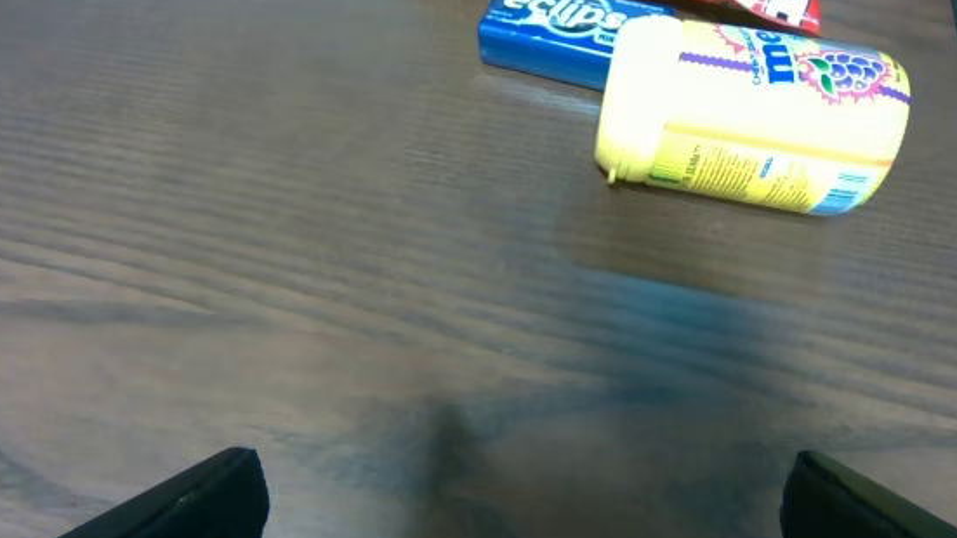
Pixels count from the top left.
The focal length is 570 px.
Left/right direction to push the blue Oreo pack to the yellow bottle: right.
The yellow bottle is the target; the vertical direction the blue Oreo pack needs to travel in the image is down.
